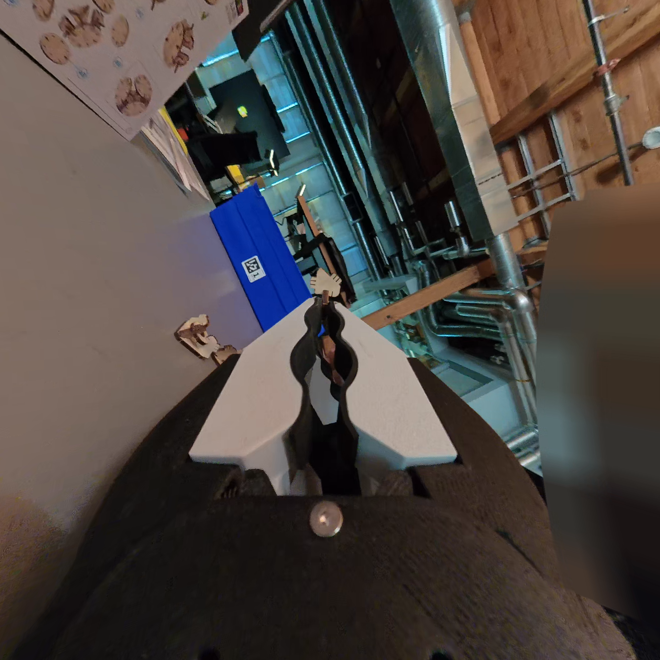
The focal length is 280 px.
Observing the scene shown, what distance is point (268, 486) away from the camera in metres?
0.058

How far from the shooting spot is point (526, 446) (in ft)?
9.876

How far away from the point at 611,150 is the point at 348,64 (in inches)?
147.28

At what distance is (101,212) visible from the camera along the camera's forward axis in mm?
164

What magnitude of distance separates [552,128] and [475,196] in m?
0.835

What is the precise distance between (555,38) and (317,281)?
3512 millimetres

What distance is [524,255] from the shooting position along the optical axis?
9.401 ft

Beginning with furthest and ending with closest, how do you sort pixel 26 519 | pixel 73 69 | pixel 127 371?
pixel 73 69
pixel 127 371
pixel 26 519

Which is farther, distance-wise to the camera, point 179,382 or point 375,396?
point 179,382

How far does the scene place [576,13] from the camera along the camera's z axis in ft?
6.554

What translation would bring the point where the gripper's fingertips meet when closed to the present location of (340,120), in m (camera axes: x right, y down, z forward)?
(0.184, -3.668, 4.715)

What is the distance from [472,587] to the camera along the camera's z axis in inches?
1.67

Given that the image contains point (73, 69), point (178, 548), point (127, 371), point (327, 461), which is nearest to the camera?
point (178, 548)

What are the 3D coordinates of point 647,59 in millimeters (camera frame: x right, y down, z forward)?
(2043, -1737, 1782)

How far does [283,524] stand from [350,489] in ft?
1.052

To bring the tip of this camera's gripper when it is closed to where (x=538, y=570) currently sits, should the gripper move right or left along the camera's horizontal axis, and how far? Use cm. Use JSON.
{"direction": "right", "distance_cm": 3.6}

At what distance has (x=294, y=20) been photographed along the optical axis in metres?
4.669

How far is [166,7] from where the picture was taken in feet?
0.678

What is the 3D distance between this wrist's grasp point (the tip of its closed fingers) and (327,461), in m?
0.254

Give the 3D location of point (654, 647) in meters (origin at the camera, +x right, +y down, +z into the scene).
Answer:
(0.214, 0.209, 0.182)

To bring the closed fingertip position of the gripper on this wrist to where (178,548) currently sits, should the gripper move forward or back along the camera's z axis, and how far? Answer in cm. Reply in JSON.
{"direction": "back", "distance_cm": 10.6}

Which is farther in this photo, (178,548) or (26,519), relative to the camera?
(26,519)

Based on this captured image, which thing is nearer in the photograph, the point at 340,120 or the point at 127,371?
the point at 127,371

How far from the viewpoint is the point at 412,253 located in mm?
4605

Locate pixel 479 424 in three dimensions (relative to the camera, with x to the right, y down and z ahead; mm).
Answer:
(39, 25, 72)

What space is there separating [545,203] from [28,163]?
11.406 ft

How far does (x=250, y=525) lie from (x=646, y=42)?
3.232 metres
